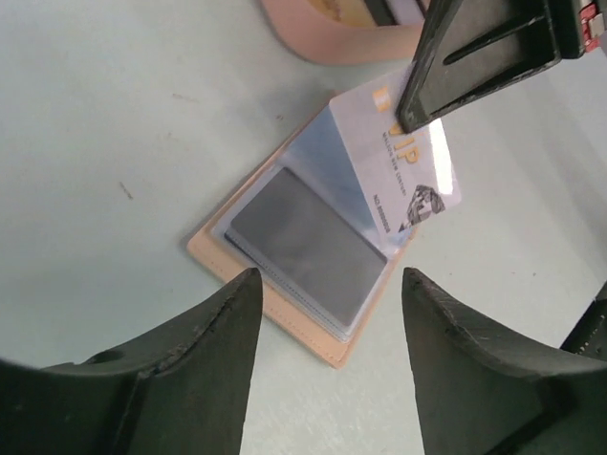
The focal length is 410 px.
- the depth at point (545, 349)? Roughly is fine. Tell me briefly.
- Close to 0.08 m.
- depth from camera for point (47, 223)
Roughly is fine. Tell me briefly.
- Roughly 0.19 m from the viewpoint.
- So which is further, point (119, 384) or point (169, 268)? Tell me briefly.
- Point (169, 268) is more distant.
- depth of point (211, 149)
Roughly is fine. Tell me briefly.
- About 0.24 m.
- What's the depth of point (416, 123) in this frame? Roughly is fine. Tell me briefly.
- 0.21 m, roughly.
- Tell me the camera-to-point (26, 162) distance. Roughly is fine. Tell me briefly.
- About 0.20 m from the camera.
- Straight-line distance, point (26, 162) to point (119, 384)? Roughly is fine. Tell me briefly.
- About 0.18 m.
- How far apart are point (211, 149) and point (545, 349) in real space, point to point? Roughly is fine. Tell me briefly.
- I get 0.20 m.
